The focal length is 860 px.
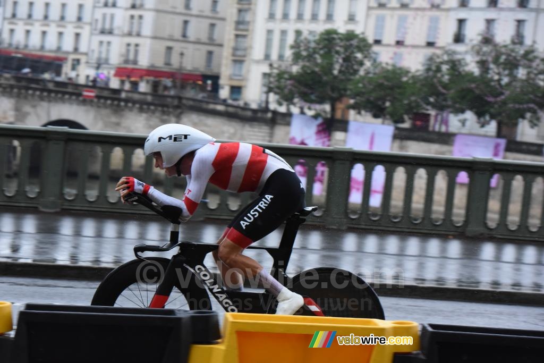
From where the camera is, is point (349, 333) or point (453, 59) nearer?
point (349, 333)

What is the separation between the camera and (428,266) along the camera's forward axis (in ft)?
31.0

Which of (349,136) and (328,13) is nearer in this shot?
(349,136)

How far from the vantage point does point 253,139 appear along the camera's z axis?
65.9 meters

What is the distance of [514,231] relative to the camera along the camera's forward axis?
39.3 feet

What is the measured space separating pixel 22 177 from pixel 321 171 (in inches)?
161

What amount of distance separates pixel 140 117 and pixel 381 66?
745 inches

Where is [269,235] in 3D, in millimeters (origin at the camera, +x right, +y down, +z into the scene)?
(-30, 688, 10867)

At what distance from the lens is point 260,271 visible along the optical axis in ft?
16.1

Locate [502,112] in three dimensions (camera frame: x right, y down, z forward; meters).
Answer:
(14.83, -4.41, 55.12)

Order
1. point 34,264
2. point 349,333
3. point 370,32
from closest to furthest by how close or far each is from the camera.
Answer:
point 349,333 → point 34,264 → point 370,32

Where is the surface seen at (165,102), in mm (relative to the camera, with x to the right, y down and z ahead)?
(-8303, -6170, 66750)

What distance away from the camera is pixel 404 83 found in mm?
59438

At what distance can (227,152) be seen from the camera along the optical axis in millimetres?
4844

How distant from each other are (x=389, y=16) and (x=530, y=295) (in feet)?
225

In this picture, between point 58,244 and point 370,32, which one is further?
point 370,32

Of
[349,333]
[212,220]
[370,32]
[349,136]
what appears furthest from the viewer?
[370,32]

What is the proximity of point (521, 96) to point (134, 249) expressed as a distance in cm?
5193

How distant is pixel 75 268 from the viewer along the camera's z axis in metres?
8.09

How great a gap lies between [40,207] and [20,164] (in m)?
0.68

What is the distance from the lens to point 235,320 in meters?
3.98

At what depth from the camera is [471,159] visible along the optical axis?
11.9m

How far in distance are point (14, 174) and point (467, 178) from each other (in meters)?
6.28
